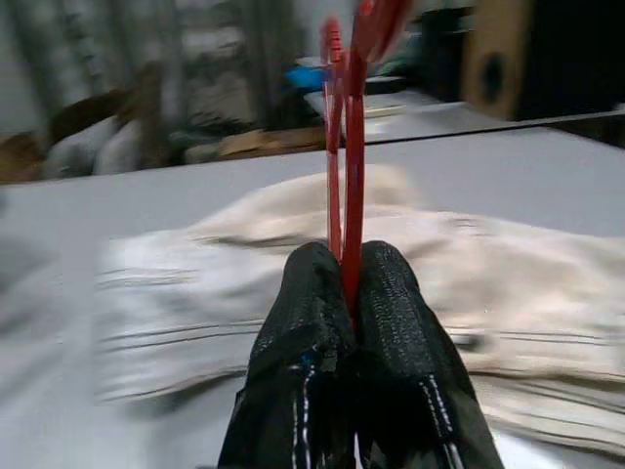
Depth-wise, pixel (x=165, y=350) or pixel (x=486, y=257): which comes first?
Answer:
pixel (x=165, y=350)
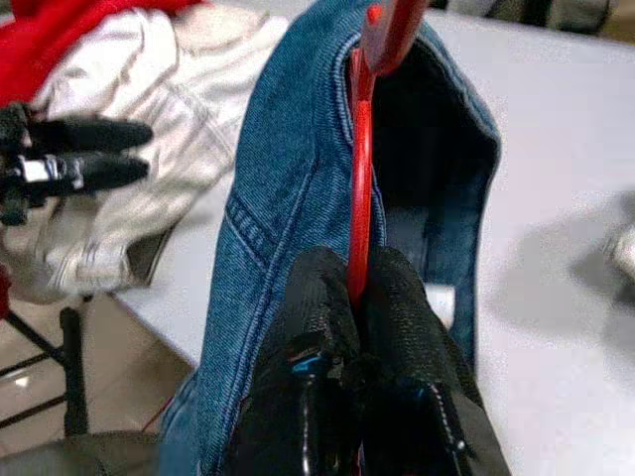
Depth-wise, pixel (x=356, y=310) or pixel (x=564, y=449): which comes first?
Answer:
pixel (x=356, y=310)
